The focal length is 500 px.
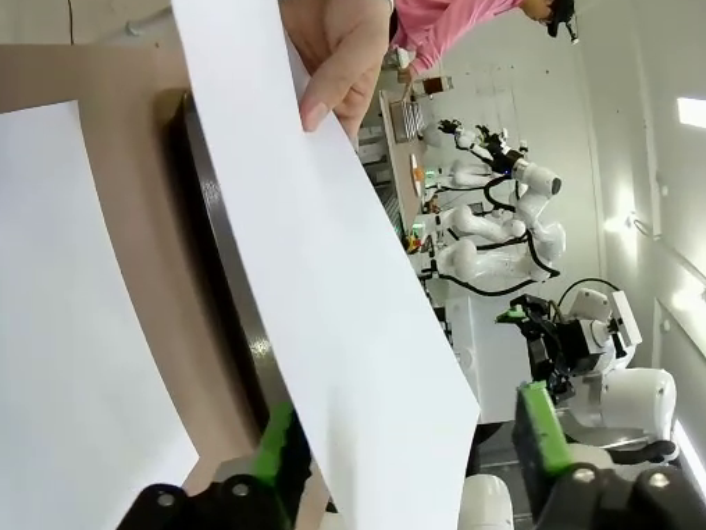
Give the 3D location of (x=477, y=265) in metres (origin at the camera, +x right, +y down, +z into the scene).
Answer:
(0.590, 0.001, 2.338)

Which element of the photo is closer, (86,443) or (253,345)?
(86,443)

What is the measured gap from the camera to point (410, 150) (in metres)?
2.42

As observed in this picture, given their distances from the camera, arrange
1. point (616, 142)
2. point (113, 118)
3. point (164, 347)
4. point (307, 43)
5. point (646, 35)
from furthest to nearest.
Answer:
point (616, 142)
point (646, 35)
point (164, 347)
point (113, 118)
point (307, 43)

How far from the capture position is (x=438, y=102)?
5.10 metres

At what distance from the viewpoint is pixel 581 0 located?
4.03m

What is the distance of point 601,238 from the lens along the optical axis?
485.8 cm

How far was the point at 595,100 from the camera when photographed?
4415 millimetres

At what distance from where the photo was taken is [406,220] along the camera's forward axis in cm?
208.7

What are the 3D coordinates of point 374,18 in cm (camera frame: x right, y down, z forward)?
(1.1, -14.0, 26.2)

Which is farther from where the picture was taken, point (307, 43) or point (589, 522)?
point (307, 43)

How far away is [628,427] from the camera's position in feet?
2.22

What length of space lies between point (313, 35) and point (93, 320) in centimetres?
23.0

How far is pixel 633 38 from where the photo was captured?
3.20 m

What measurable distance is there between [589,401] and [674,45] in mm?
3070

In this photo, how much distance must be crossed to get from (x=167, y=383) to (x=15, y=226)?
179 mm

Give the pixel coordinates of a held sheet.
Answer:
[331,274]

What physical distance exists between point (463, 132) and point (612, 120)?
1.43 m
